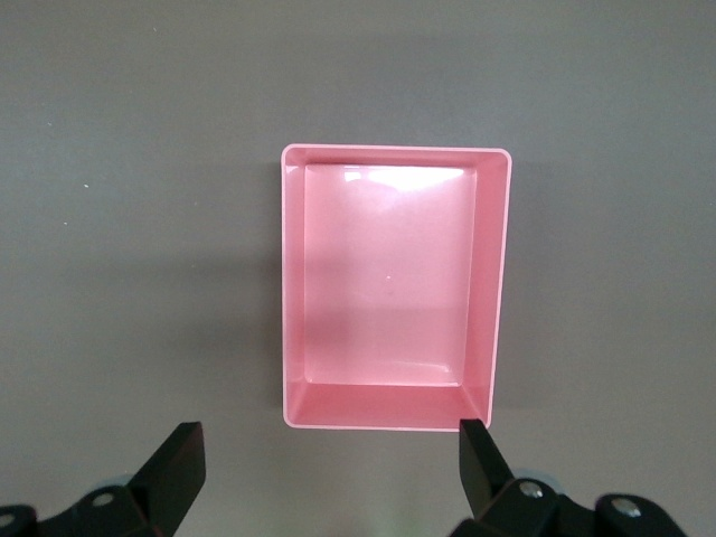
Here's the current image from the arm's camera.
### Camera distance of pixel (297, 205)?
20.4 inches.

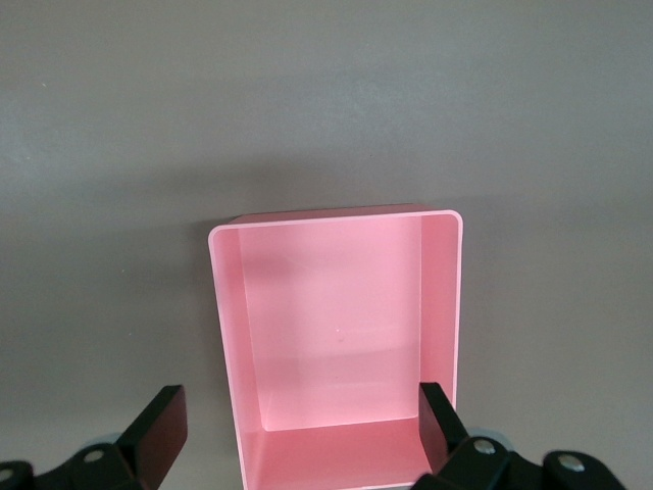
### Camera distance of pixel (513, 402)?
21.6 inches.

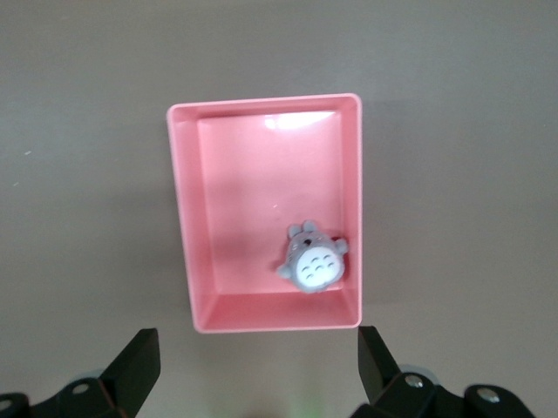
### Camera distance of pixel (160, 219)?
21.8 inches.

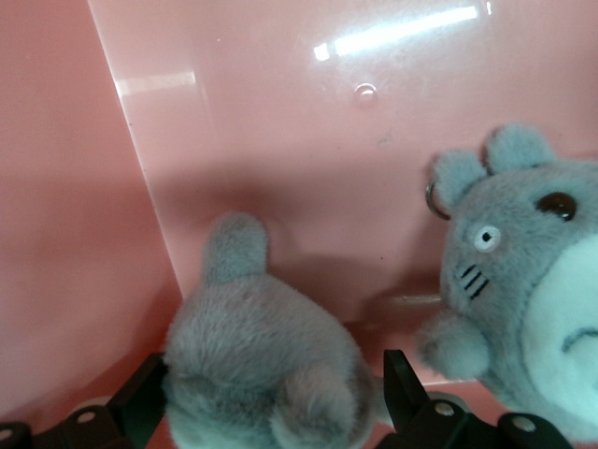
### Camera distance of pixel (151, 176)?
6.8 inches.

